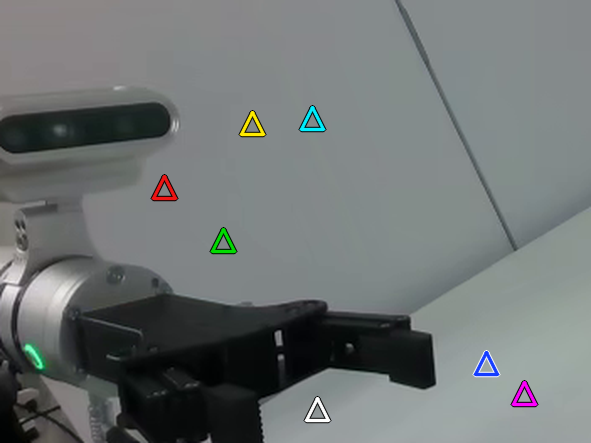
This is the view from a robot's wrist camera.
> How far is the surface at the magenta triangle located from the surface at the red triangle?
0.348 meters.
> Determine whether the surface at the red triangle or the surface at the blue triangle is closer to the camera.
The surface at the blue triangle.
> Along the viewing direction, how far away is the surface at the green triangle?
0.848 meters.
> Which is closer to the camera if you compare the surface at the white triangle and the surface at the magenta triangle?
The surface at the magenta triangle.
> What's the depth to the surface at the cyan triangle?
0.844 meters.
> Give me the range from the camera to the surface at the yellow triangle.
0.836 meters.
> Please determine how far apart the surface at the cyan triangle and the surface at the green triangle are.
0.124 meters.
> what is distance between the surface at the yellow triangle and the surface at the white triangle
0.236 meters.
